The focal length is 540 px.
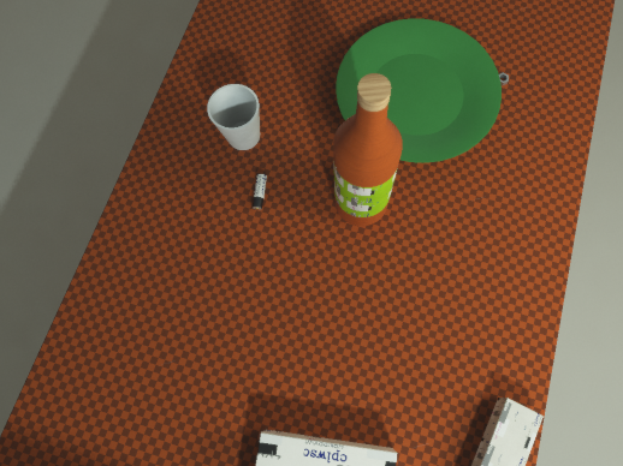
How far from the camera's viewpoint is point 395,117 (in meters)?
0.798

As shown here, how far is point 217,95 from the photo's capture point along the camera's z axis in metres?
0.734

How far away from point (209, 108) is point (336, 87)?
194mm

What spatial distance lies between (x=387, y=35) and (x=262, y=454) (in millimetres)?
619

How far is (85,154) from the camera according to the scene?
1.542 m

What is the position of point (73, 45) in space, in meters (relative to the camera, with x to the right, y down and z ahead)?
(-0.724, -0.575, 1.649)

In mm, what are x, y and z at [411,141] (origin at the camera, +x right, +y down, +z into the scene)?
(147, -135, 781)

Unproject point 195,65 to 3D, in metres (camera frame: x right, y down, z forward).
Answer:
(-0.182, -0.264, 0.844)

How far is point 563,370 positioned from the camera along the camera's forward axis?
1315 mm

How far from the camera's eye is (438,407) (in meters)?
0.685

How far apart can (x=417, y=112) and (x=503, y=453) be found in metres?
0.473

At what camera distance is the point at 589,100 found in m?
0.795

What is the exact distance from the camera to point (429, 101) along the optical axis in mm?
802

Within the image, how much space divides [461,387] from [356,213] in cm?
25.9

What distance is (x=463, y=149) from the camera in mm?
759

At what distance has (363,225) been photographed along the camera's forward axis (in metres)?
0.753
